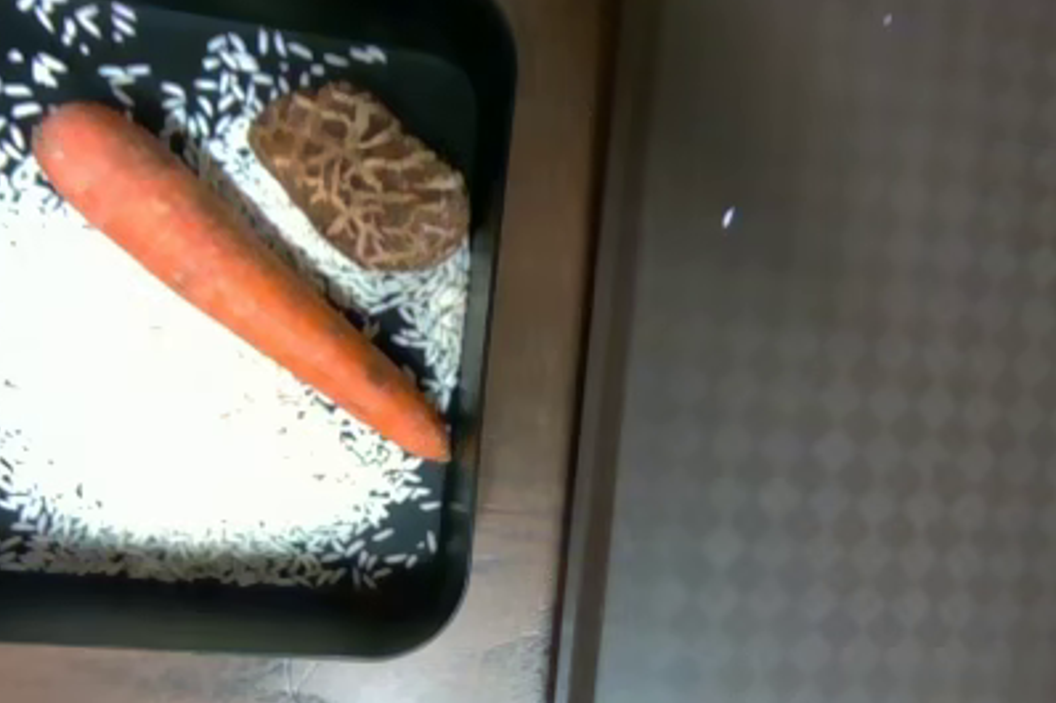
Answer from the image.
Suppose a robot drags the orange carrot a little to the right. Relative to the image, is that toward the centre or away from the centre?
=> toward the centre
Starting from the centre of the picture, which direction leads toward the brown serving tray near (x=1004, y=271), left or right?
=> right
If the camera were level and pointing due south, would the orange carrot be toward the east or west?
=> east
